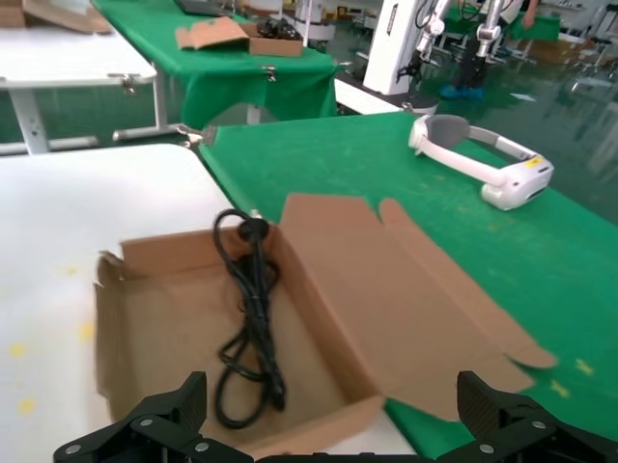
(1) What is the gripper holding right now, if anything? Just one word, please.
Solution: Nothing
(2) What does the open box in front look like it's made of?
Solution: Brown cardboard
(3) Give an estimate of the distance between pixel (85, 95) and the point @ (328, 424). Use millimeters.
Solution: around 2865 millimeters
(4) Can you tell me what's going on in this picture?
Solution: A robot gripper is positioned over an open box with a bundled black cable in it, on tables partly covered in green cloth, with a white headset-like device and other robotic equipment beyond.
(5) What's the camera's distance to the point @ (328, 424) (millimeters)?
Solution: around 278 millimeters
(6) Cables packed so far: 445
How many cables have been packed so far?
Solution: So far, 445 cables have been packed.
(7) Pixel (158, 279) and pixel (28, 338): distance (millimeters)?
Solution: around 127 millimeters
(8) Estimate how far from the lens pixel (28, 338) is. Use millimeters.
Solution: around 344 millimeters
